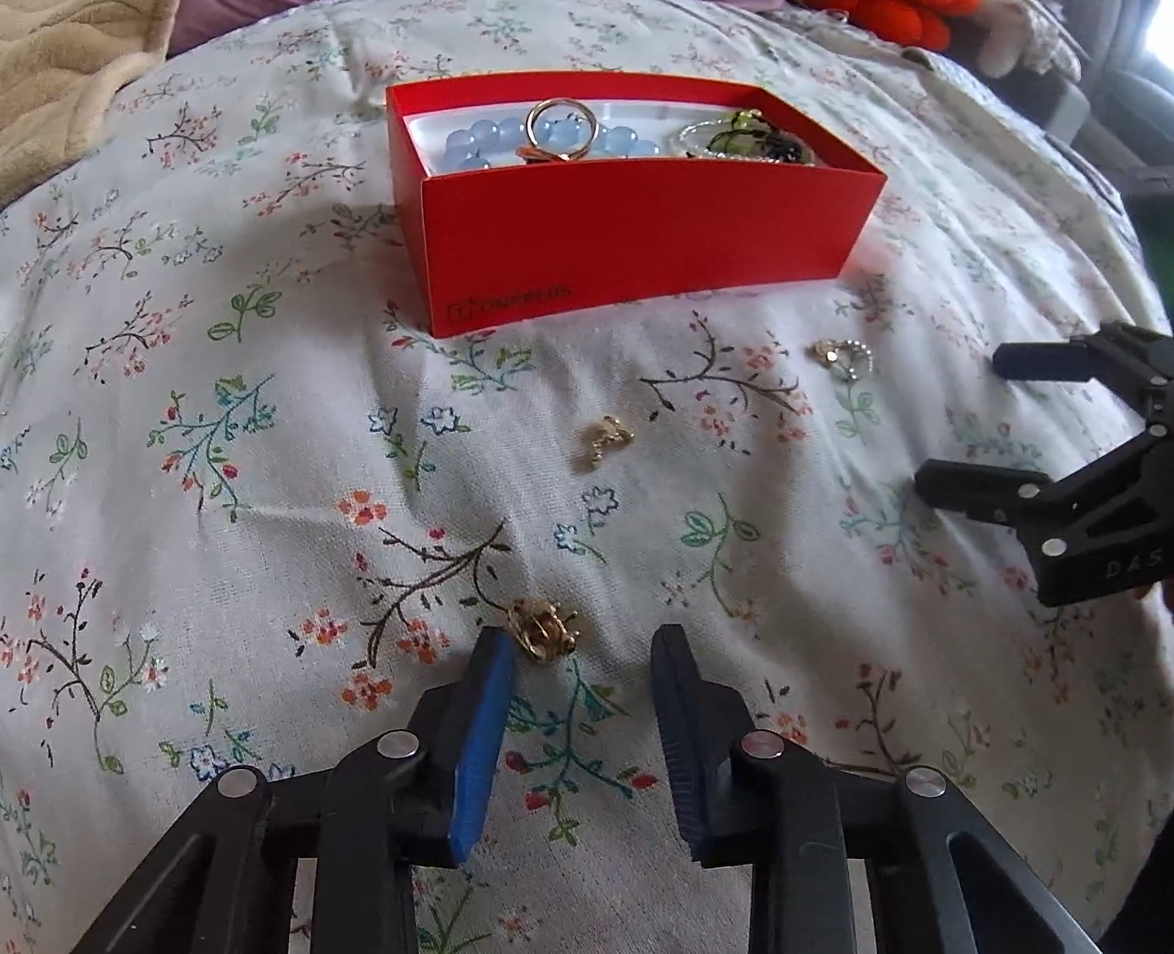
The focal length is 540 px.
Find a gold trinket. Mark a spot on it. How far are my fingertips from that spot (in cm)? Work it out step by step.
Where the fingertips would meet: pixel (587, 634), depth ≈ 13.1 cm
Gold trinket: pixel (543, 630), depth ≈ 11.9 cm
Forward = object depth - fingertip depth = 11.9 - 13.1 = -1.2 cm
Right of the fingertips ≈ -1.0 cm
Down from the fingertips ≈ -0.4 cm
Straight-line distance = √(forward² + right² + down²) = √((-1.2)² + (-1.0)² + (-0.4)²) = 1.6 cm
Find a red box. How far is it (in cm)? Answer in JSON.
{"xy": [646, 235], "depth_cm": 15.7}
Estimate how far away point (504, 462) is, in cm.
13.9
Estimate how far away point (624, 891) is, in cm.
8.9
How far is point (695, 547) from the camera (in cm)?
13.8
